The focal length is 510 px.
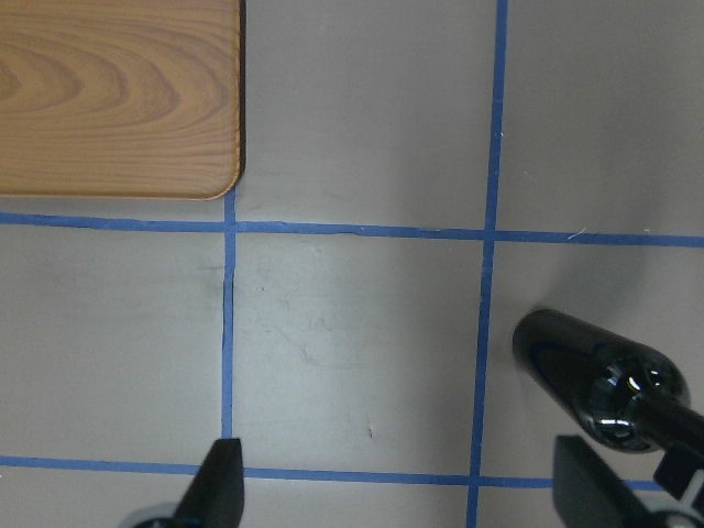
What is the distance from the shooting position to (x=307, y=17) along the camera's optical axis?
0.458 meters

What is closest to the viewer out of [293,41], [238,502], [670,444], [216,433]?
[238,502]

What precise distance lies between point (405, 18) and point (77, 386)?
463 mm

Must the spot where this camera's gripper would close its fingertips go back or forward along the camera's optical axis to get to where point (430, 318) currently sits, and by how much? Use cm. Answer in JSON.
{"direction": "forward", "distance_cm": 32.1}

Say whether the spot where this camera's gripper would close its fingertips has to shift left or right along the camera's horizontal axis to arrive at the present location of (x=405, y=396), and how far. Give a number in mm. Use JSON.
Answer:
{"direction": "right", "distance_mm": 35}

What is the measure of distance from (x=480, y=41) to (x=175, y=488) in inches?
20.20

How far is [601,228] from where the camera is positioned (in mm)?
473

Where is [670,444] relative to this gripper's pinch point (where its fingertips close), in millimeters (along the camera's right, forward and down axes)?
(157, 112, 39)

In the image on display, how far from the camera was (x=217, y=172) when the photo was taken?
467 millimetres

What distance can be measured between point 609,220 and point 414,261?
18.5 centimetres

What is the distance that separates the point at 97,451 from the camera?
1.627ft

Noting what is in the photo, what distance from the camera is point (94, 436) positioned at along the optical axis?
0.495 m

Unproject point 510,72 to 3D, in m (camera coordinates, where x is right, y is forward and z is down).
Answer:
(0.140, 0.461, -0.173)

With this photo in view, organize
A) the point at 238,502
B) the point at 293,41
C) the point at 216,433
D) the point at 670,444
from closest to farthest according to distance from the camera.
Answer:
the point at 238,502, the point at 670,444, the point at 293,41, the point at 216,433

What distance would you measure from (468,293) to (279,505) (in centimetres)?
27.7

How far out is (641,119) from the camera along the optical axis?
46.3 cm

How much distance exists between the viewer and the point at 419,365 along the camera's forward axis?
0.486 m

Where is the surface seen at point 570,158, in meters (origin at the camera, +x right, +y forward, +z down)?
(0.196, 0.467, -0.096)

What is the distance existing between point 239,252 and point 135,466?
0.236m

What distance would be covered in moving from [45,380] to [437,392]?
37.8cm

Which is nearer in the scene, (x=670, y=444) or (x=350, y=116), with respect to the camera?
(x=670, y=444)

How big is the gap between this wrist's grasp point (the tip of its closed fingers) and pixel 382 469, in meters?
0.364

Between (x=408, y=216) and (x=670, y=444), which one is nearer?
(x=670, y=444)

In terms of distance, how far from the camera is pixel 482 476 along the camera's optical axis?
0.495 metres

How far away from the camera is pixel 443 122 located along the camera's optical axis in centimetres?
46.5

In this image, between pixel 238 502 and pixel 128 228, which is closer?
pixel 238 502

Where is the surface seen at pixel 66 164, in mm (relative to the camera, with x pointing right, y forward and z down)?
(-268, 469, -91)
